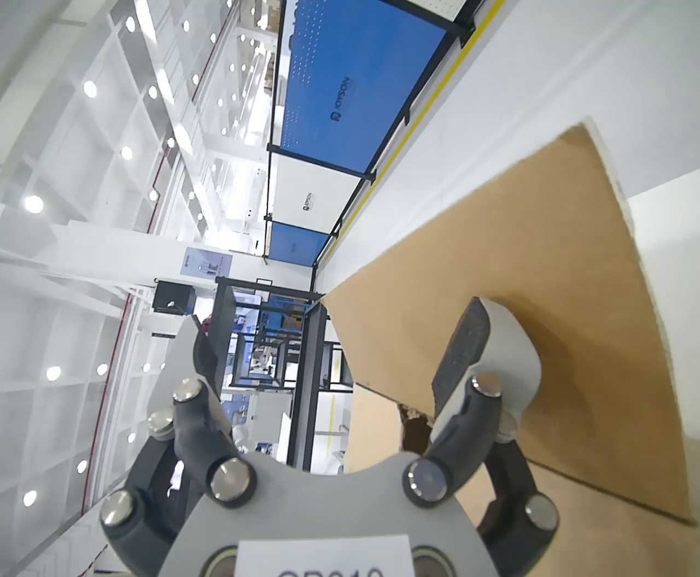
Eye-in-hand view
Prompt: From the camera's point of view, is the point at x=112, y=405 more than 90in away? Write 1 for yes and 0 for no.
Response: 1

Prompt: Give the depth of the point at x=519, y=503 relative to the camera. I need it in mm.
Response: 63mm.

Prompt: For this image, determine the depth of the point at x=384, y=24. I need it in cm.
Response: 163.1cm.

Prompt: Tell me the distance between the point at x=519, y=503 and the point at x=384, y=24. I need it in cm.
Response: 243.1cm.

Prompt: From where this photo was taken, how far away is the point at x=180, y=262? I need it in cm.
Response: 375.1cm.

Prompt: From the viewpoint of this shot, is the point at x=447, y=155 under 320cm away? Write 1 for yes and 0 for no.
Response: 1

